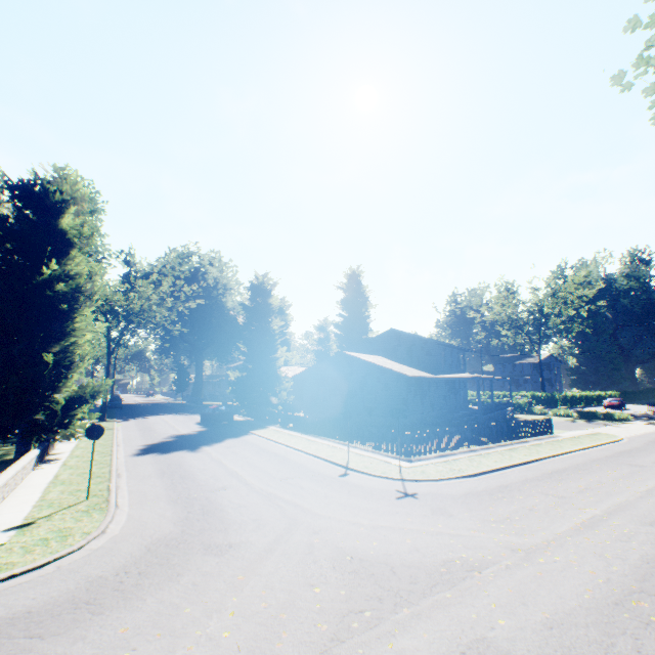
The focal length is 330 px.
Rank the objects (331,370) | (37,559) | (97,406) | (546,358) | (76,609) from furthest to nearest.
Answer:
(546,358)
(97,406)
(331,370)
(37,559)
(76,609)

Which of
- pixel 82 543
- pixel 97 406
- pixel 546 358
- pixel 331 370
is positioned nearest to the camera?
pixel 82 543

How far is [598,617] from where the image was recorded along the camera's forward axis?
17.4ft

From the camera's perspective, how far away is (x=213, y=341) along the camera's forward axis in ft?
194

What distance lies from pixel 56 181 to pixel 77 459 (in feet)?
51.6

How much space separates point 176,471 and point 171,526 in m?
6.16

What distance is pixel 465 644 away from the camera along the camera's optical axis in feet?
15.6

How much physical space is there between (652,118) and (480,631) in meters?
11.2

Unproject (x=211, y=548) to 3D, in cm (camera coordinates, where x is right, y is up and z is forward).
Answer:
(-266, -506, 751)

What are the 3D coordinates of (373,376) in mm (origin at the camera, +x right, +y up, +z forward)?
(3913, -4177, 28141)

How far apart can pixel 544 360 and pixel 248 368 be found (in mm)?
72084

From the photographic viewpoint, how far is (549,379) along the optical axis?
75625 mm

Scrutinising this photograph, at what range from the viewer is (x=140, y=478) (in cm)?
1317

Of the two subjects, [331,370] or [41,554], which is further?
[331,370]

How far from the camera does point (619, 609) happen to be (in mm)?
5496

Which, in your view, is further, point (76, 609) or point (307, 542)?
point (307, 542)

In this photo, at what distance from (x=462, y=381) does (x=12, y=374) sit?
40.9m

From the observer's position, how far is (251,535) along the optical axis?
8.12 metres

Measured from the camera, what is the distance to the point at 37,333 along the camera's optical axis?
57.6ft

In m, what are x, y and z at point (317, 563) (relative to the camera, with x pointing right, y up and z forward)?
(-0.20, -4.96, 6.88)

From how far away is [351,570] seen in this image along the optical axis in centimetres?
662

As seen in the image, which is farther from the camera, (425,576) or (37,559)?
(37,559)

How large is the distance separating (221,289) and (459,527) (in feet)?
204
